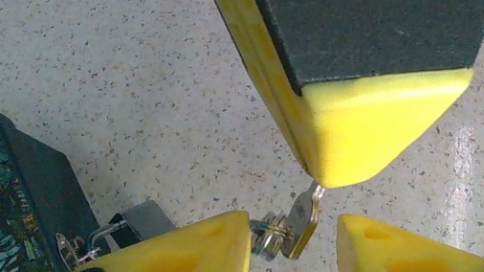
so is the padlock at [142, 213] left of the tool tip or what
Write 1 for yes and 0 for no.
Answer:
1
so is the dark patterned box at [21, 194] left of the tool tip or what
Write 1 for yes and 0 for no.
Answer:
1
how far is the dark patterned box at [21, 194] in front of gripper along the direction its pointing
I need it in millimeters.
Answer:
Still 52 mm.
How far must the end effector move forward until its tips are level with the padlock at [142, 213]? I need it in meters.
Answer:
The padlock at [142, 213] is 0.088 m ahead.
